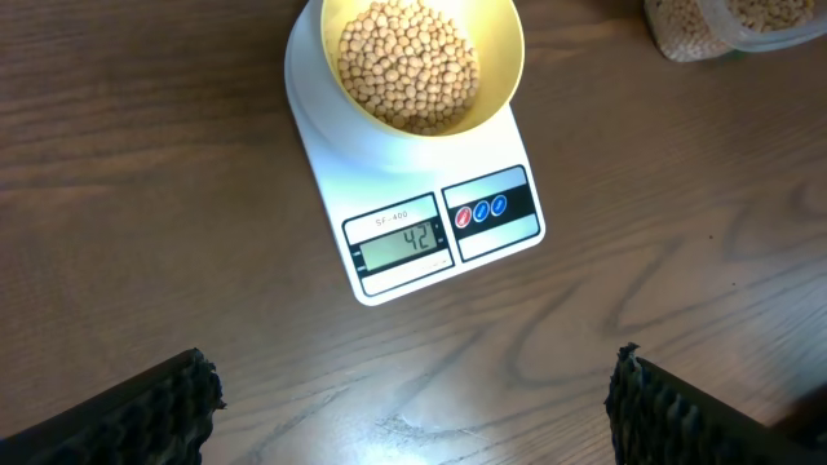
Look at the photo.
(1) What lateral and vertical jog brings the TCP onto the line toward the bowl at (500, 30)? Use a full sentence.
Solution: The gripper is lined up with the bowl once it moves 5.2cm right and 7.1cm up.
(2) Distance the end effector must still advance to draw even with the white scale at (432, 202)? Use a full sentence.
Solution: The fingertips would draw even with the white scale after a forward move of 20.3cm.
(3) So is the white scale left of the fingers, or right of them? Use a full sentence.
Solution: For alignment with the white scale, the direction of travel is right.
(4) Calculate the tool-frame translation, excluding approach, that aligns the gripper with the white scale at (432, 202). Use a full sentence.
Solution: The in-plane displacement from the gripper axis to the white scale at (432, 202) amounts to 1.1cm right and 3.8cm down.
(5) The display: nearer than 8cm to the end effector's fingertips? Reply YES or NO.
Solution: NO
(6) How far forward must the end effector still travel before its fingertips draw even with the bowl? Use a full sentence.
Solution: Counting only the direction the gripper points, the bowl is ahead of the jaw tips by 22.0cm.
